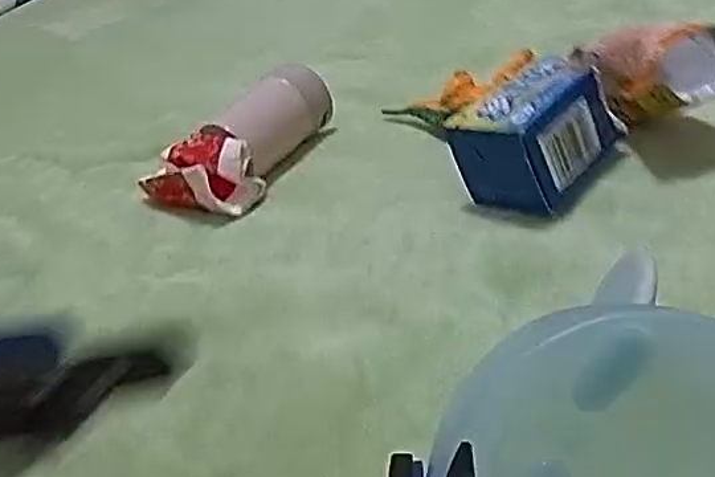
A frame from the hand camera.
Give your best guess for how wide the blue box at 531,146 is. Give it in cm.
8.2 centimeters.
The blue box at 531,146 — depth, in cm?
36.9 centimeters.
